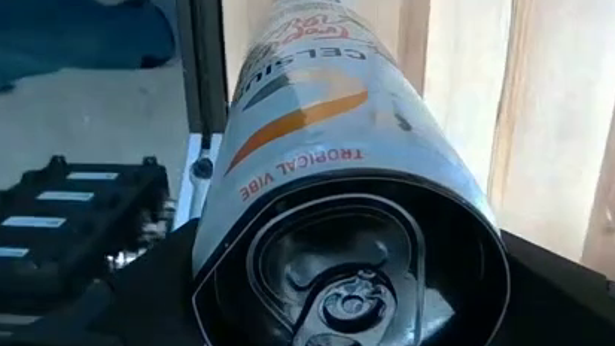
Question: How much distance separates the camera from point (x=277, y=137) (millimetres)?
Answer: 84 millimetres.

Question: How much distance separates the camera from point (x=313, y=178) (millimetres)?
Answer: 72 millimetres.

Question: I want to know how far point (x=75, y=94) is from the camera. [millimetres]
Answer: 1147 millimetres.

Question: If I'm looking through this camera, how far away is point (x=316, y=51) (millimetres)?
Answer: 116 millimetres.

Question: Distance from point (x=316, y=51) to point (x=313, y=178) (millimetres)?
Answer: 53 millimetres.

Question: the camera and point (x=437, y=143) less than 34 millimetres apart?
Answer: No.

